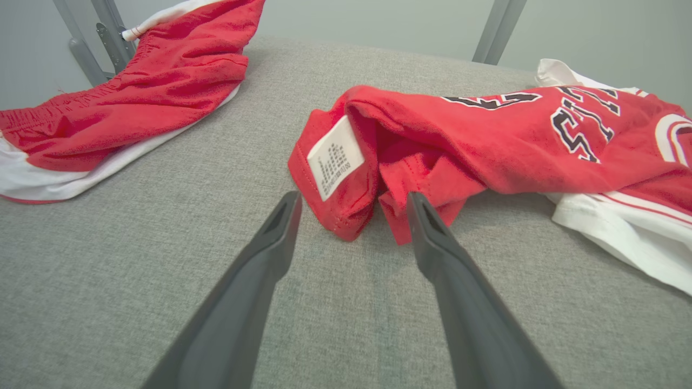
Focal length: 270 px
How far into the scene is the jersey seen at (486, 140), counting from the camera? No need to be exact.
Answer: About 6 inches.
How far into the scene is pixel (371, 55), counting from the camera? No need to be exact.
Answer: About 13 inches.
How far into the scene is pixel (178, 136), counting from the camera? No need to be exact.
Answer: About 8 inches.
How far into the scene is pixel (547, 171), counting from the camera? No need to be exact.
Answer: About 6 inches.
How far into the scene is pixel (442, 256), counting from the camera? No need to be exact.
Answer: About 3 inches.
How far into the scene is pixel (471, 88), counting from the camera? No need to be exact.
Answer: About 11 inches.
